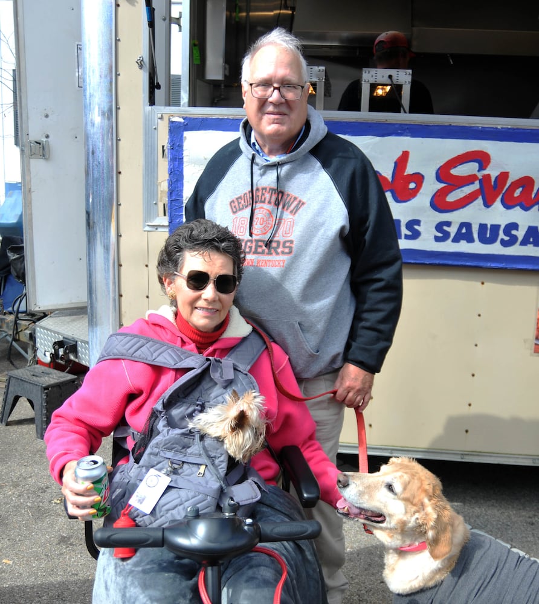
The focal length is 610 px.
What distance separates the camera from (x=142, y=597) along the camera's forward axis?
150cm

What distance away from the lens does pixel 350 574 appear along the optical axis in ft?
10.0

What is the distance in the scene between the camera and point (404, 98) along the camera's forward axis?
356 cm

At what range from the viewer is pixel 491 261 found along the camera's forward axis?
333 centimetres

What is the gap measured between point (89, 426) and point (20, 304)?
13.8 feet

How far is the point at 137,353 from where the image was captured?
1865mm

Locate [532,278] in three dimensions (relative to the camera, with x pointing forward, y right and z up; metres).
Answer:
(3.36, 1.44, 0.13)

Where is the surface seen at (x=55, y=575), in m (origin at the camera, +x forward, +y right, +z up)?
(2.94, -1.03, -1.31)

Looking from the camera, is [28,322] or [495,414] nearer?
[495,414]

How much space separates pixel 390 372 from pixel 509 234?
3.30 feet

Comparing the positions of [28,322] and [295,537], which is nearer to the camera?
[295,537]

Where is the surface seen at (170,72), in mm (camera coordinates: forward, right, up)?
(3584, -577, 1340)

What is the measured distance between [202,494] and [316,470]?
0.56m

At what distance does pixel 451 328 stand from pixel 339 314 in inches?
56.3

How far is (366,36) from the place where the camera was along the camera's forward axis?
558 cm

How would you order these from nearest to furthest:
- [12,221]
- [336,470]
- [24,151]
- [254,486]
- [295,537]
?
1. [295,537]
2. [254,486]
3. [336,470]
4. [24,151]
5. [12,221]

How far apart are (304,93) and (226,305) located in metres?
0.80

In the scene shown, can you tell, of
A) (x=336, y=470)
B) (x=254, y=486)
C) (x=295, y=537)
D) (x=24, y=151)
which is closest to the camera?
(x=295, y=537)

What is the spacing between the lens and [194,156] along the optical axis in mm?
3344

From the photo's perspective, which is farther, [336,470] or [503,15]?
[503,15]

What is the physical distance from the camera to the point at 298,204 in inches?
86.2

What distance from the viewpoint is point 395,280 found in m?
2.21

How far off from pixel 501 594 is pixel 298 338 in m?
1.04
